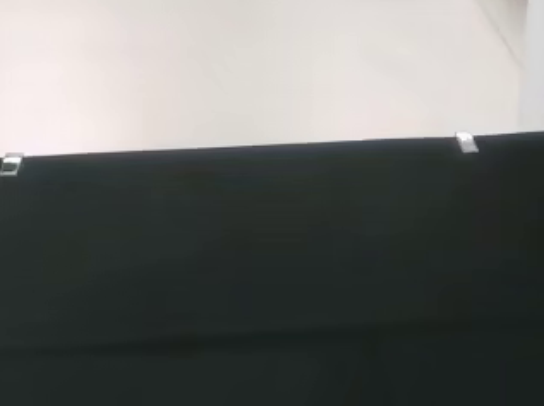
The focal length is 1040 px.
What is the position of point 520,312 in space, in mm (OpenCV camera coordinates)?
(219, 97, 906)

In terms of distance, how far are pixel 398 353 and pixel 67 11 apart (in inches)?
95.33

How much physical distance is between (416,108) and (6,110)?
0.983 metres

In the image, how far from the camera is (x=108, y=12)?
308.7 cm

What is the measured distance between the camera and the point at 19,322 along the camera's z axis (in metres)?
0.908

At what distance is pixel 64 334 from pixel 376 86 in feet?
6.184

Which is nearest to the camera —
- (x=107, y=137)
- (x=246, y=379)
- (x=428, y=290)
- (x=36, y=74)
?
(x=246, y=379)

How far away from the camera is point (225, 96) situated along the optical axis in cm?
263.5

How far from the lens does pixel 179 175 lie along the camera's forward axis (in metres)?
1.113

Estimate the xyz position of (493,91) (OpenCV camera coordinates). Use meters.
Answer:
(0.568, -0.288, 2.661)

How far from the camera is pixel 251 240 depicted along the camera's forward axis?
100.8 centimetres

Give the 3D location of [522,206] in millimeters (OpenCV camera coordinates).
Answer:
(256, 3, 1057)

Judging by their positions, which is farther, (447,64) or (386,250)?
(447,64)

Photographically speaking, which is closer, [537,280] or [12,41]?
[537,280]

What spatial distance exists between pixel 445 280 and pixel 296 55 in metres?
1.949

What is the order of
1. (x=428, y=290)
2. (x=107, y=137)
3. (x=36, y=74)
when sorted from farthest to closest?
(x=36, y=74)
(x=107, y=137)
(x=428, y=290)

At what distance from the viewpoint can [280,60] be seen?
2808mm

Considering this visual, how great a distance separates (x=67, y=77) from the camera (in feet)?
8.920

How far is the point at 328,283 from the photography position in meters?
0.947

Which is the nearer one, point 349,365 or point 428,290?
point 349,365

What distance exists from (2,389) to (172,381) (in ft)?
0.424

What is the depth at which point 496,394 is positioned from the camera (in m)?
0.817

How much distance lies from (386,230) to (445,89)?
1714 millimetres
